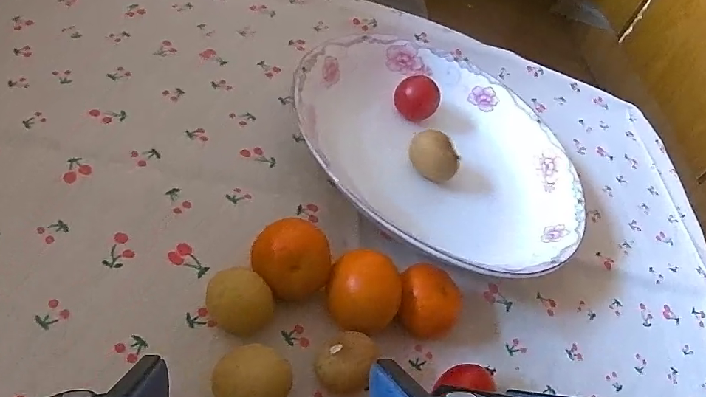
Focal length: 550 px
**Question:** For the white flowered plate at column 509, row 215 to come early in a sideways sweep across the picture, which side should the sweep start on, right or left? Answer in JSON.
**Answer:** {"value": "right"}

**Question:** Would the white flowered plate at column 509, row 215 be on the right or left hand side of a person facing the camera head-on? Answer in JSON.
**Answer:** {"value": "left"}

